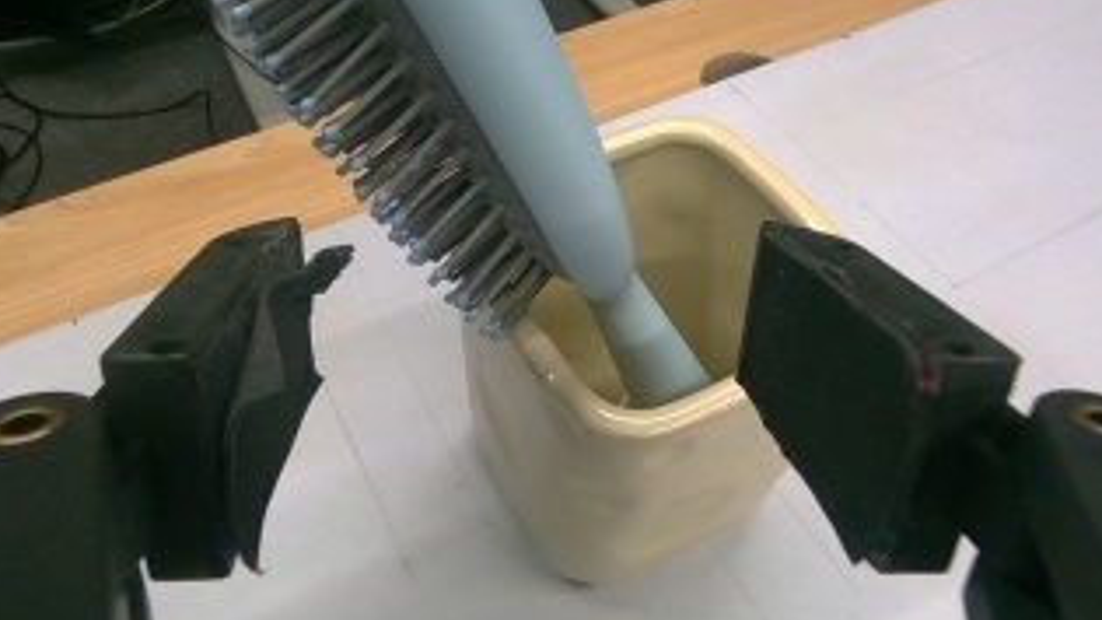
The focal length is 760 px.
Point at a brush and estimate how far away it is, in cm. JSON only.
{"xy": [379, 1], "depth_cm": 11.1}
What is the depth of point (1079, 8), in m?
0.41
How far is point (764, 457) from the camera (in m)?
0.19
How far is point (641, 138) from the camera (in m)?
0.20
